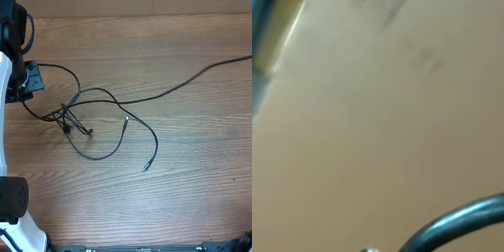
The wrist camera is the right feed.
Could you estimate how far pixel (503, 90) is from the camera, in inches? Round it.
Around 22 in.
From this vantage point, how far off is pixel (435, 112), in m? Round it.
Around 0.62 m.
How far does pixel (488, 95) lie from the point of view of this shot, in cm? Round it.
Around 57 cm.
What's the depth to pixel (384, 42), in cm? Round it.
Around 60 cm.
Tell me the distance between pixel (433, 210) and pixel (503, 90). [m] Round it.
Around 0.29 m.
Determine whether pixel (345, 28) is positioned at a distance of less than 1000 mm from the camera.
Yes.
